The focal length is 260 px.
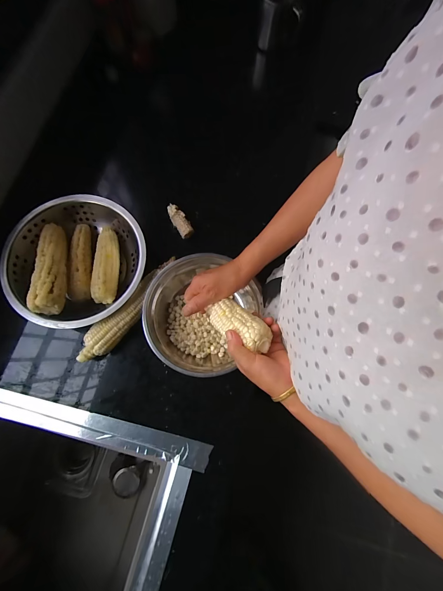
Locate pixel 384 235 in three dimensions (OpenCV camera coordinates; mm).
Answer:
(96, -35, 151)

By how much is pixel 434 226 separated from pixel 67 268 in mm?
568

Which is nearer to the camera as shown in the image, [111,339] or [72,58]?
[111,339]

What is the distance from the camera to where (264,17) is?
0.679m

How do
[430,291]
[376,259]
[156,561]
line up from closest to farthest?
[430,291], [376,259], [156,561]

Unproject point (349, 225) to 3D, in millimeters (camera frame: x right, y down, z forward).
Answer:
(86, -46, 170)

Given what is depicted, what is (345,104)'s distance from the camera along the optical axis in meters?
0.689

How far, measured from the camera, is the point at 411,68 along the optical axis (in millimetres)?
149

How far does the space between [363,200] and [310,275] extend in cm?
6.7

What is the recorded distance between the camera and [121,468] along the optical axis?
2.094 feet

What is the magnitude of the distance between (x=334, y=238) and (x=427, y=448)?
0.135m

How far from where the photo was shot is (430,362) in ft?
0.445

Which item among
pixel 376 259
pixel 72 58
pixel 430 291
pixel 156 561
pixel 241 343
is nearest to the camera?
pixel 430 291

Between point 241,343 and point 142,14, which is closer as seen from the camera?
point 241,343

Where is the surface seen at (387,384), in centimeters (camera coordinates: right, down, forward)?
(10.2, 5.4, 15.6)

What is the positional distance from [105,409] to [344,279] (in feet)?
1.632

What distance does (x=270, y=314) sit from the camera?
423 mm

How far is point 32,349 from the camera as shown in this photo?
0.511 metres

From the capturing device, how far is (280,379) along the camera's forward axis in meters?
0.329

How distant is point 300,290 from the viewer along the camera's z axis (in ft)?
0.788

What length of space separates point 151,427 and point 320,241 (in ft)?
1.517

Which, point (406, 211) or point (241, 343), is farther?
point (241, 343)

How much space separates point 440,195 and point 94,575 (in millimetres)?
897
